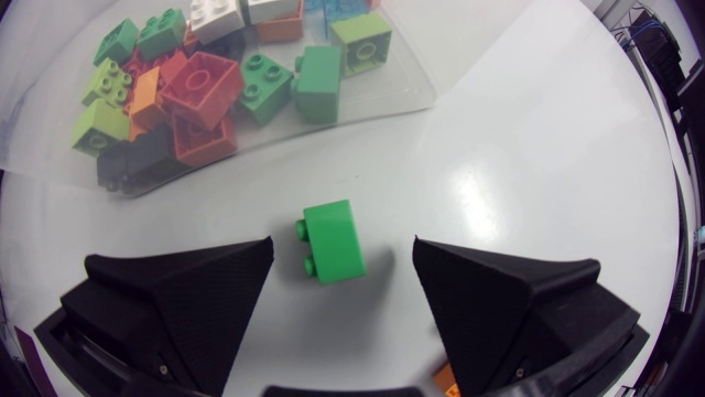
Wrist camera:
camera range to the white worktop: 14 cm
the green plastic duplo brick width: 2 cm
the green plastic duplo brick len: 3 cm
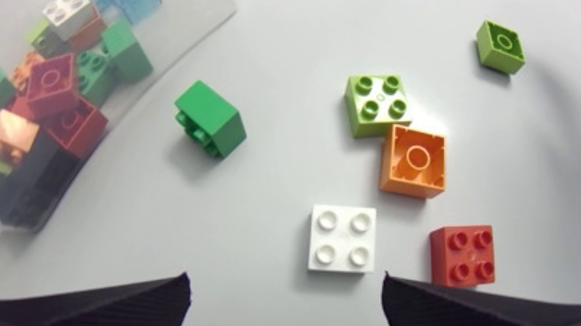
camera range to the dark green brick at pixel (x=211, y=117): 16 cm
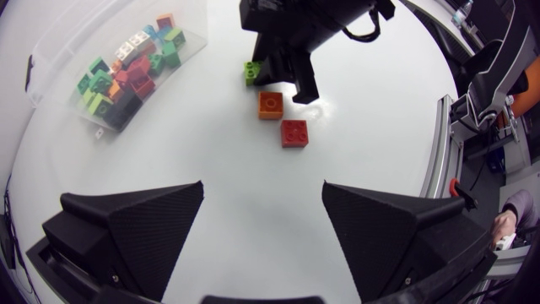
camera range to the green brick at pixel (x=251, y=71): 27 cm
